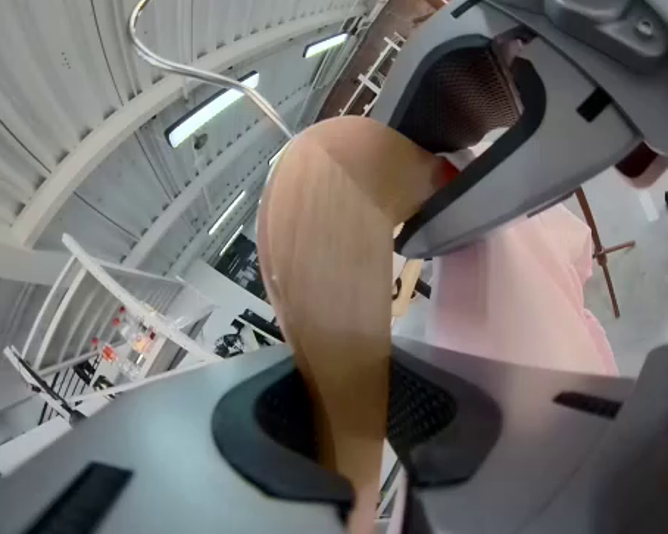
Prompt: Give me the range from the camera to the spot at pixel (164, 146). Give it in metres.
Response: about 1.83 meters

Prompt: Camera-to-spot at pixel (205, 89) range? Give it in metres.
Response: about 1.71 meters

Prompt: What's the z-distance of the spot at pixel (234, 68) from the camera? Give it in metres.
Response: about 1.76 meters

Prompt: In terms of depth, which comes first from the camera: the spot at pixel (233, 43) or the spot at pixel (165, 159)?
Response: the spot at pixel (233, 43)

